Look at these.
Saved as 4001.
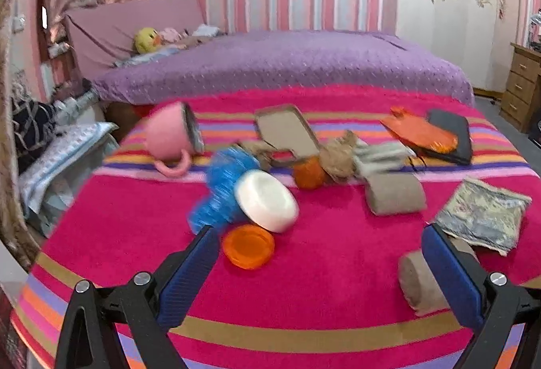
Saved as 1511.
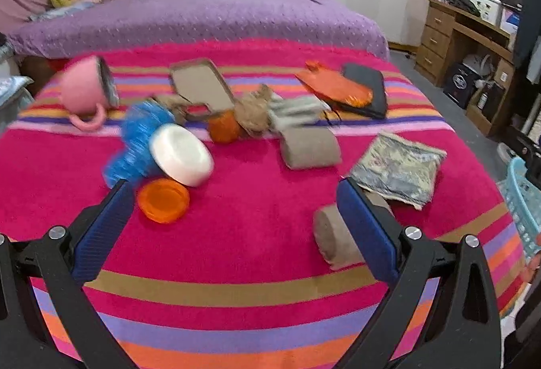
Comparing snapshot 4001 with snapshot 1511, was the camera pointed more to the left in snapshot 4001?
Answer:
Yes.
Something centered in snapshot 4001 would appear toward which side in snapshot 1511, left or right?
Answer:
Left.
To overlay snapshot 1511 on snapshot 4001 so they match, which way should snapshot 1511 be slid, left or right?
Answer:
Right.
